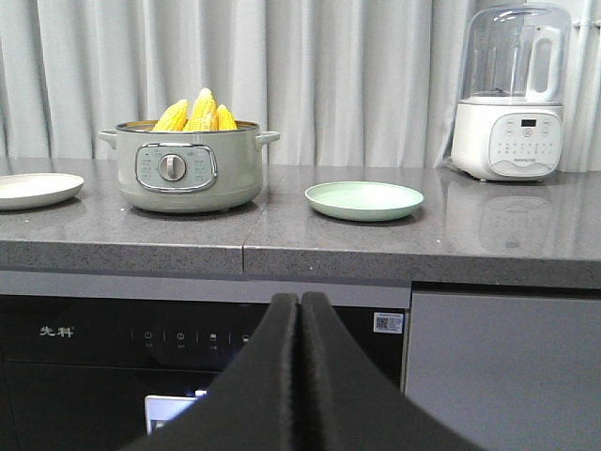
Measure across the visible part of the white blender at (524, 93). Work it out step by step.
Actual span ≈ 21.5 cm
Edges: (460, 85), (560, 98)
Apparent span = √((560 - 460)² + (98 - 85)²) = 101 px
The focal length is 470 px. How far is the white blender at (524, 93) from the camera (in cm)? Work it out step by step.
Distance = focal length · actual span / apparent span = 470 · 21.5 / 101 = 100.0 cm
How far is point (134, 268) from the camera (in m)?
0.63
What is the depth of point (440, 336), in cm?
64.3
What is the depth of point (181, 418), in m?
0.07
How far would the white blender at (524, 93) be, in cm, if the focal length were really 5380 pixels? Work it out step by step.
Distance = focal length · actual span / apparent span = 5380 · 21.5 / 101 = 1145.2 cm
